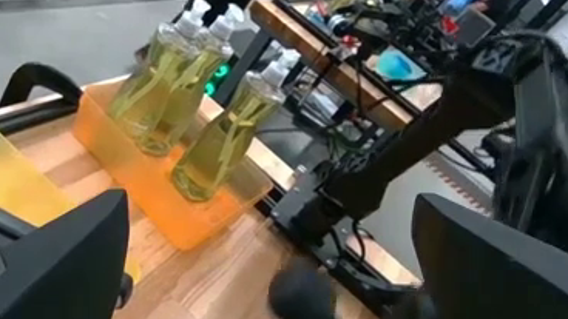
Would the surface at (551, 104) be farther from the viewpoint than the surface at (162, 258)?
No

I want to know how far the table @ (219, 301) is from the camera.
Roughly 61.0 centimetres

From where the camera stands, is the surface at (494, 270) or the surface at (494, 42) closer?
The surface at (494, 270)

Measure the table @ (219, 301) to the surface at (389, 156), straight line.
Roughly 28.6 centimetres

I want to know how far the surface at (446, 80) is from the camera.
Roughly 57.3 centimetres

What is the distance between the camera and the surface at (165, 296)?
Roughly 56.4 centimetres

